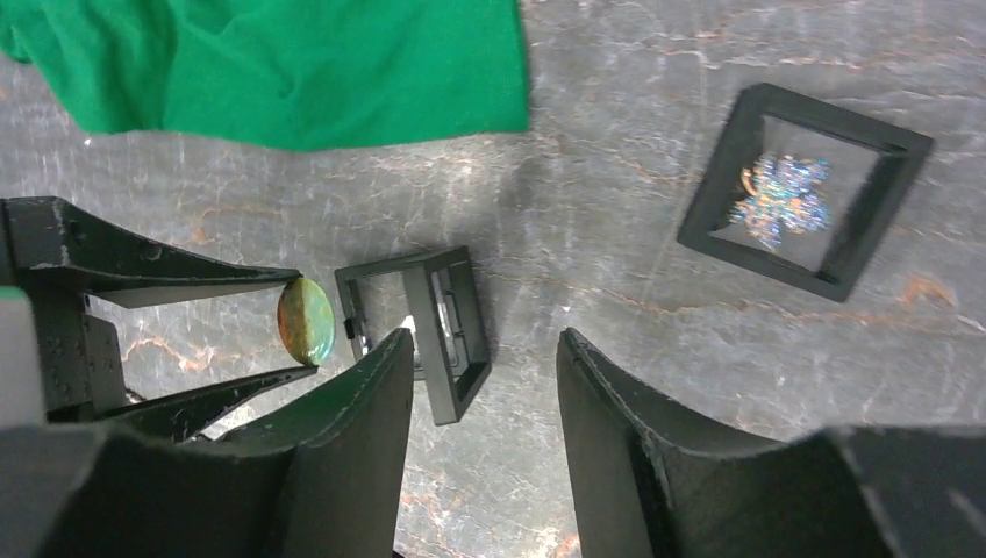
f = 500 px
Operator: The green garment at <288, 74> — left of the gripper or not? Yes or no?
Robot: yes
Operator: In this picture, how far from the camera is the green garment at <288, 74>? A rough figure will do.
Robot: I'd say 27 centimeters.
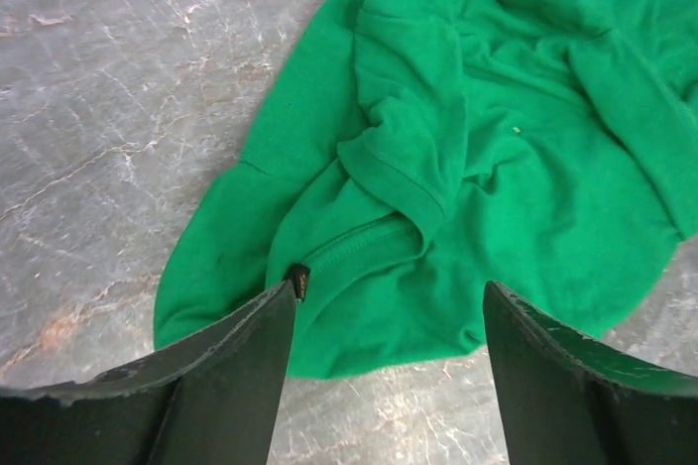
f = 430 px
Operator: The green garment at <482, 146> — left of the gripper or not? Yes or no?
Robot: no
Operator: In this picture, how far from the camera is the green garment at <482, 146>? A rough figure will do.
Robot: I'd say 24 centimeters.
